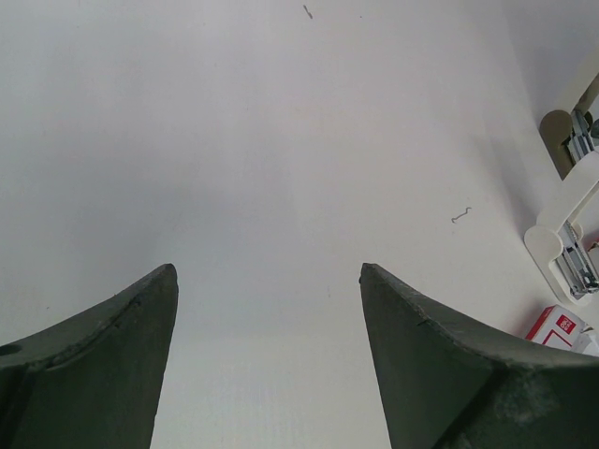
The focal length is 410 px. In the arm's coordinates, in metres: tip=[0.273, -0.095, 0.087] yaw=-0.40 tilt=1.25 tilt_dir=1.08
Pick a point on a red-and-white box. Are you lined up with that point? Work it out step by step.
Red-and-white box: pixel (556, 329)
Where the gripper would land if lowered straight down: (231, 307)
Gap right in the image ≈ 0.210 m
Gap up in the image ≈ -0.008 m
Image right, in the arm's axes = (cos(yaw), sin(yaw)) = (cos(-0.40), sin(-0.40)) = (0.921, -0.389)
Image up, in the arm's axes = (-sin(yaw), cos(yaw)) = (0.389, 0.921)
Move = gap right × image right + gap up × image up = 0.210 × (0.921, -0.389) + (-0.008) × (0.389, 0.921) = (0.190, -0.089) m
Target = tip + move = (0.273, -0.095) + (0.190, -0.089) = (0.463, -0.184) m
Distance to move = √(0.190² + (-0.089)²) = 0.210 m
Lined up (within 0.02 m)? 0.210 ≥ 0.02, so no
